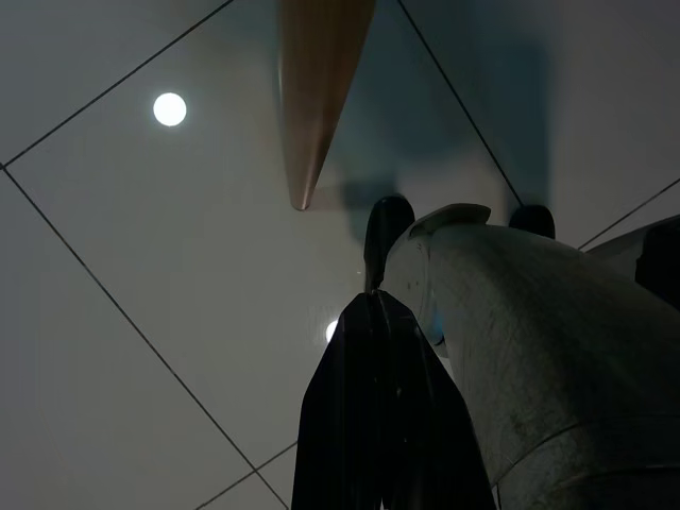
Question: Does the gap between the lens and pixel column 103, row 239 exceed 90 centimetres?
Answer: nope

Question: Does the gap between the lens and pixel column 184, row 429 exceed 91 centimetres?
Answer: nope

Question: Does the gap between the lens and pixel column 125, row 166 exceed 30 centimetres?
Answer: yep

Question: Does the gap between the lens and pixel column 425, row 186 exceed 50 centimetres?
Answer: yep

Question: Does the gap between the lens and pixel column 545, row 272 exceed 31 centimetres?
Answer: nope

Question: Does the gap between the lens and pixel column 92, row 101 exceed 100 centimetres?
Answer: nope

